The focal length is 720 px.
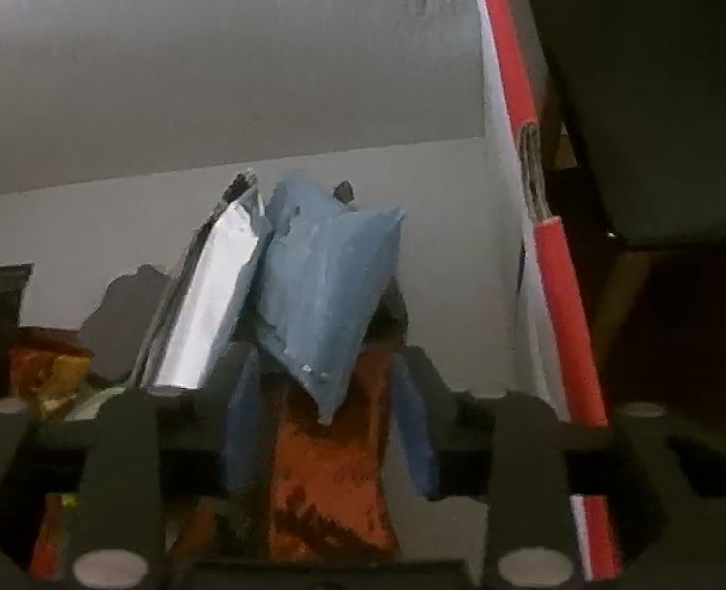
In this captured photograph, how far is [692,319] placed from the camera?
1.00 metres

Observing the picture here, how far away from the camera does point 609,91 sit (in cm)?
71.0

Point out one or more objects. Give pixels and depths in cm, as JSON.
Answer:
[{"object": "pale blue packet", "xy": [331, 280], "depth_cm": 18.7}, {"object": "silver packet", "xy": [210, 298], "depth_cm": 22.0}, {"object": "orange packet", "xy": [331, 492], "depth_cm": 18.1}]

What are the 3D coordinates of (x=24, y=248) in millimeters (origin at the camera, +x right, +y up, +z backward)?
(-154, 18, -304)

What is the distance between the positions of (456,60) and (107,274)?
6.62 inches

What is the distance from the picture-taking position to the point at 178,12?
0.788ft

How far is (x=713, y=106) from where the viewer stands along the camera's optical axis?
686mm

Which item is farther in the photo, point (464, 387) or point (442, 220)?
point (442, 220)

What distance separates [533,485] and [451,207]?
219 millimetres

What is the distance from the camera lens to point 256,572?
6.1 centimetres

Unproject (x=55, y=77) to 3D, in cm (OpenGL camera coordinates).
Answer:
(-12.4, 8.5, -26.3)

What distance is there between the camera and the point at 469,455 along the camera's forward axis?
9.4 centimetres

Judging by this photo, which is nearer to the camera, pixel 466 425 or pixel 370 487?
pixel 466 425

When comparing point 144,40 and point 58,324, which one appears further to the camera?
point 58,324

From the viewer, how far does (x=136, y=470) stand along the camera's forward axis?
7.5cm

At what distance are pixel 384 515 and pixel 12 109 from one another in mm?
226

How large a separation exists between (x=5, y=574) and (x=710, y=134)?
74.9cm

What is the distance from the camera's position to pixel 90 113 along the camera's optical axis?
28.1 centimetres
